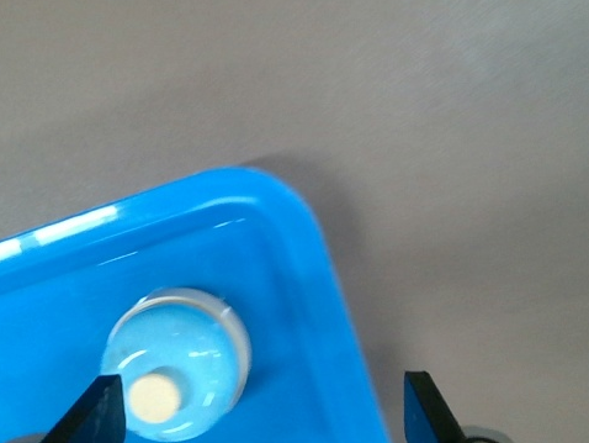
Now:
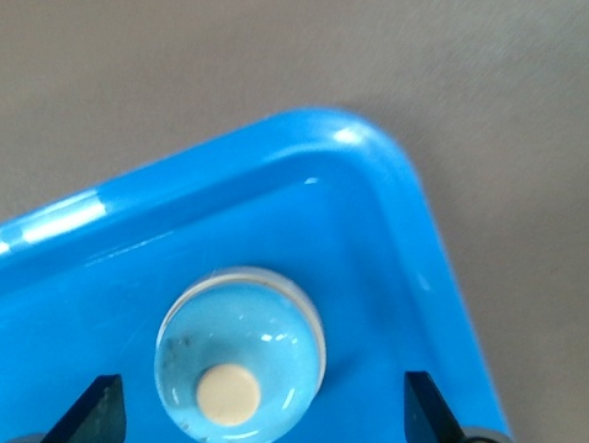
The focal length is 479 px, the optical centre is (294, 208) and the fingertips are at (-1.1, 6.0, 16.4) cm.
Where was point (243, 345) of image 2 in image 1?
[171, 359]
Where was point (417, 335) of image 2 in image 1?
[318, 351]
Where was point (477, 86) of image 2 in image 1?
[389, 145]
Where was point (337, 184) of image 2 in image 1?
[255, 227]
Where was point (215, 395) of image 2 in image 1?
[143, 399]
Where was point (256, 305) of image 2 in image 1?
[187, 325]
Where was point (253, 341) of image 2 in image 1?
[180, 356]
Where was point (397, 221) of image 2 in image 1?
[300, 263]
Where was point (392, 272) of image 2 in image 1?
[300, 300]
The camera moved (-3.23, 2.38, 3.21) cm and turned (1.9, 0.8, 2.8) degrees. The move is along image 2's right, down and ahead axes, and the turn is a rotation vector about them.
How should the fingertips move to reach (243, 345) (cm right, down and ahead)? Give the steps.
Same point in image 1: (171, 359)
Lens distortion: small
With the camera's turn undone = (171, 359) rotated by (-1.9, -0.8, -2.8) degrees = (170, 383)
Parallax in x = 170 - 243 = -73 px
Pixels from centre = 170 - 294 = -124 px
Depth = (focal length * move right - pixels from centre * move ahead) / parallax = (479 * (-3.23) - (-124) * 3.21) / (-73) = (-1547.17 - (-398.04)) / (-73) = -1149.13 / (-73) = 15.7 cm
Right of the camera = (x - centre x) * depth / focal length = (243 - 294) * 15.7 / 479 = -1.7 cm
Down from the camera = (y - centre y) * depth / focal length = (345 - 208) * 15.7 / 479 = 4.5 cm
Offset = (right, down, depth) - fingertips = (-1.7, 4.5, 15.7) - (-1.1, 6.0, 16.4) = (-0.6, -1.5, -0.7) cm
Between the fingers? maybe
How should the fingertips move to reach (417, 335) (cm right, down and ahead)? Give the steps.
Same point in image 1: (318, 351)
Lens distortion: small
With the camera's turn undone = (318, 351) rotated by (-1.9, -0.8, -2.8) degrees = (319, 367)
Parallax in x = 319 - 417 = -98 px
Pixels from centre = 319 - 294 = 25 px
Depth = (focal length * move right - pixels from centre * move ahead) / parallax = (479 * (-3.23) - 25 * 3.21) / (-98) = (-1547.17 - 80.25) / (-98) = -1627.42 / (-98) = 16.6 cm
Right of the camera = (x - centre x) * depth / focal length = (417 - 294) * 16.6 / 479 = 4.3 cm
Down from the camera = (y - centre y) * depth / focal length = (335 - 208) * 16.6 / 479 = 4.4 cm
Offset = (right, down, depth) - fingertips = (4.3, 4.4, 16.6) - (-1.1, 6.0, 16.4) = (5.4, -1.6, 0.2) cm
Between the fingers? no
